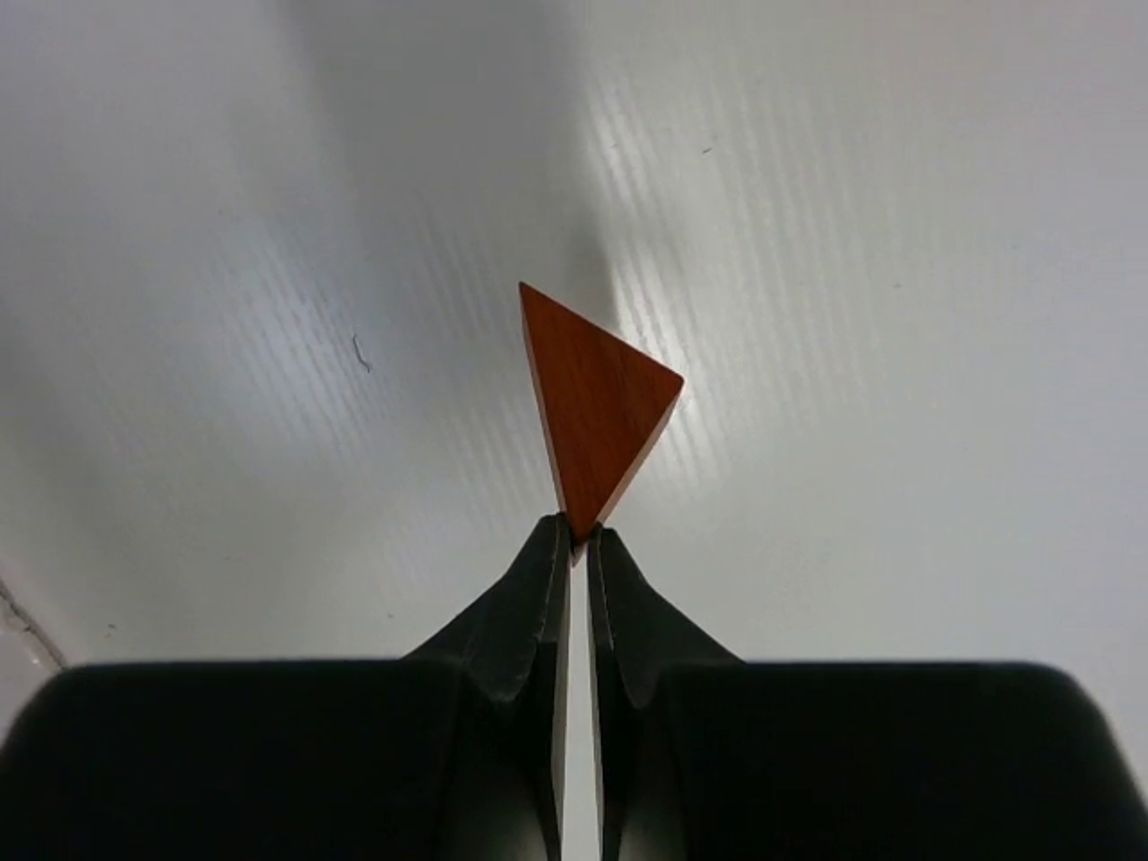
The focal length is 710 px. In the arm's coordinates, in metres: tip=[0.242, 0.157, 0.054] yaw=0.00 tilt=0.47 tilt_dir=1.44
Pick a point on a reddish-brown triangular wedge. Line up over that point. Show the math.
Reddish-brown triangular wedge: pixel (596, 406)
Where the gripper would land: (559, 421)
Gap right in the picture ≈ 0.005 m
Gap up in the picture ≈ 0.028 m
Picture right, in the arm's axes = (cos(yaw), sin(yaw)) = (cos(0.00), sin(0.00)) = (1.000, 0.000)
Picture up, in the arm's axes = (-sin(yaw), cos(yaw)) = (0.000, 1.000)
Move = gap right × picture right + gap up × picture up = 0.005 × (1.000, 0.000) + 0.028 × (0.000, 1.000) = (0.005, 0.028) m
Target = tip + move = (0.242, 0.157) + (0.005, 0.028) = (0.247, 0.185) m
Distance to move = √(0.005² + 0.028²) = 0.028 m
Already lined up (within 0.02 m)? 0.028 ≥ 0.02, so no
